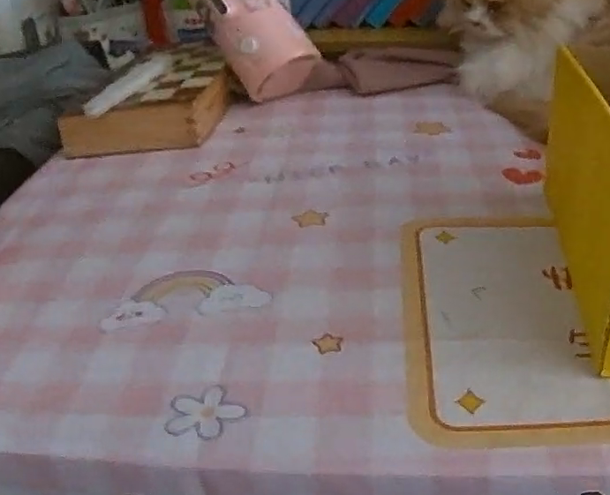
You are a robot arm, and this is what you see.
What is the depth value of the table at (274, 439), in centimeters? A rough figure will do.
The camera is 29 cm from the table at (274, 439).
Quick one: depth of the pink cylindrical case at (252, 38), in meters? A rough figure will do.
It's 0.65 m away.
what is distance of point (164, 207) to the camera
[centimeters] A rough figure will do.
It's 51 cm away.
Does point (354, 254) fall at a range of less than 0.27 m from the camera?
No.
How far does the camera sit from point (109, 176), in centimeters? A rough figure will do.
58 cm or so.
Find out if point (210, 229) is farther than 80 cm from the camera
No.
